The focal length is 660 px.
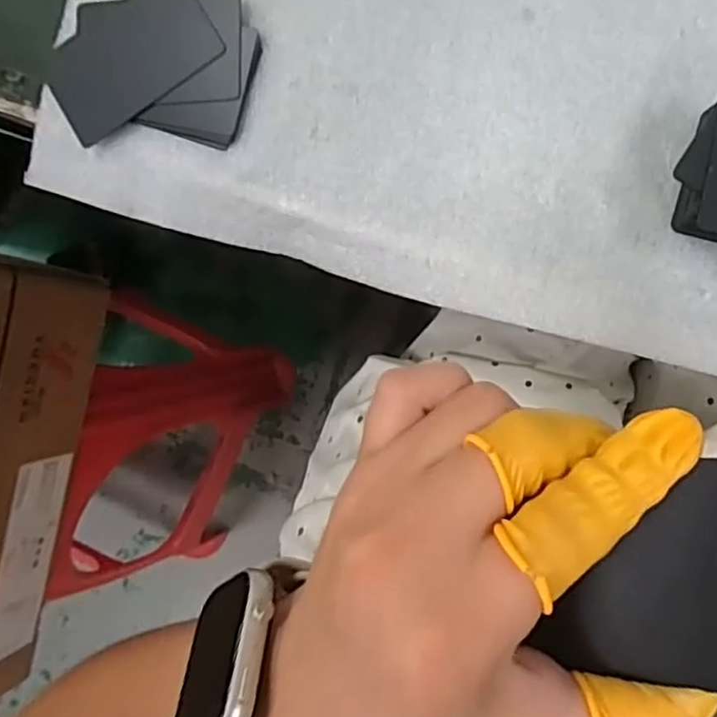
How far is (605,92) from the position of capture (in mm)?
267

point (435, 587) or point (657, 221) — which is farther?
point (657, 221)

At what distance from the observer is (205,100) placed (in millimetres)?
317

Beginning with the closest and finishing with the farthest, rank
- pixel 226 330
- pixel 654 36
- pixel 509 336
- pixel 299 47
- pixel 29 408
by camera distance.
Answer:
pixel 654 36 → pixel 299 47 → pixel 509 336 → pixel 29 408 → pixel 226 330

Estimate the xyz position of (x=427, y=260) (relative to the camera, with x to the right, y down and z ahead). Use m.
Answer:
(0.032, -0.046, 0.297)

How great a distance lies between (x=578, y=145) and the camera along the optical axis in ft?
0.89

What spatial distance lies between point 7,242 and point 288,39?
105.6cm

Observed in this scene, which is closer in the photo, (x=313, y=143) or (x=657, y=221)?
(x=657, y=221)

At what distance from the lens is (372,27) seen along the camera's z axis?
0.29m

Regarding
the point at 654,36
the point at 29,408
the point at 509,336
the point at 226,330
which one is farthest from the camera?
the point at 226,330

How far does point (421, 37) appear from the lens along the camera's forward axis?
0.29 metres

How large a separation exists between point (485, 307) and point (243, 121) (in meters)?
0.14

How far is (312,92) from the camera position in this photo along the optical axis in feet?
0.99

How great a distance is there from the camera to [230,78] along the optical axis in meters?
0.31

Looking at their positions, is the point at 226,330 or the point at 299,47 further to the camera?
the point at 226,330

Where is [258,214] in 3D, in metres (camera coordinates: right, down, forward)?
(-0.047, -0.071, 0.326)

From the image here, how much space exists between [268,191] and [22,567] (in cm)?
51.9

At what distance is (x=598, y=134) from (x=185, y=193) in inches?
7.78

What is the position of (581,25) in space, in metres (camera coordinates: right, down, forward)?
(0.099, -0.149, 0.268)

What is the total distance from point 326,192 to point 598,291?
0.435 ft

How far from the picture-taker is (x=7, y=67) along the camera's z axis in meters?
0.35

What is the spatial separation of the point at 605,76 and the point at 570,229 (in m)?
0.07

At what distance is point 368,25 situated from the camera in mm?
295
